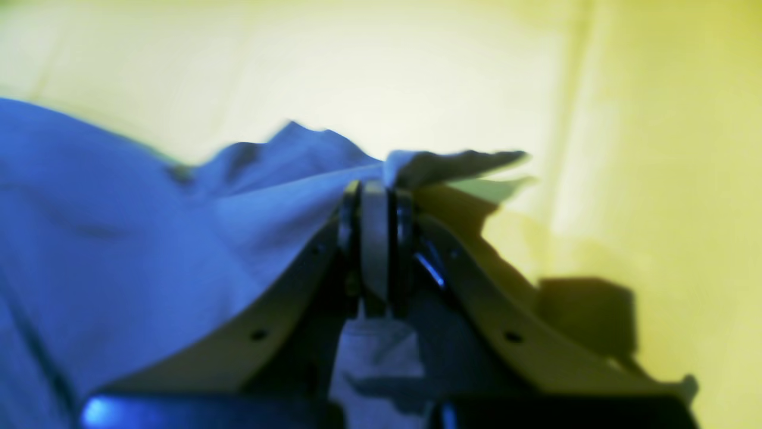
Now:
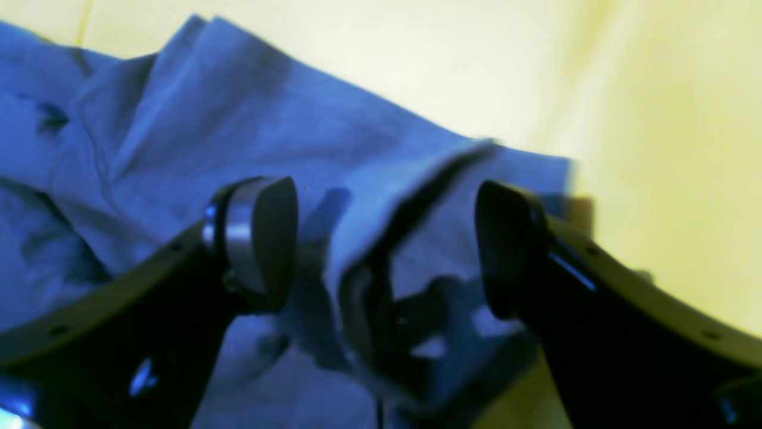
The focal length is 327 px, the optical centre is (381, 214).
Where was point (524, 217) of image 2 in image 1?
on the gripper
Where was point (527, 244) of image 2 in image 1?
on the gripper
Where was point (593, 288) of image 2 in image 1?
on the gripper
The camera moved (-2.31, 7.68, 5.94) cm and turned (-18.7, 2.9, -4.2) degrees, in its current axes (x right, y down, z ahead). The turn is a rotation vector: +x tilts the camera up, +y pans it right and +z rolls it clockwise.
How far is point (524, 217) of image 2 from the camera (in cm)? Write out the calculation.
Same point in image 1: it moves with the camera, so can't triangulate
Depth: about 7.9 cm
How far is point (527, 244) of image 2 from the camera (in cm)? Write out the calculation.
Same point in image 1: it moves with the camera, so can't triangulate
Depth: about 7.7 cm
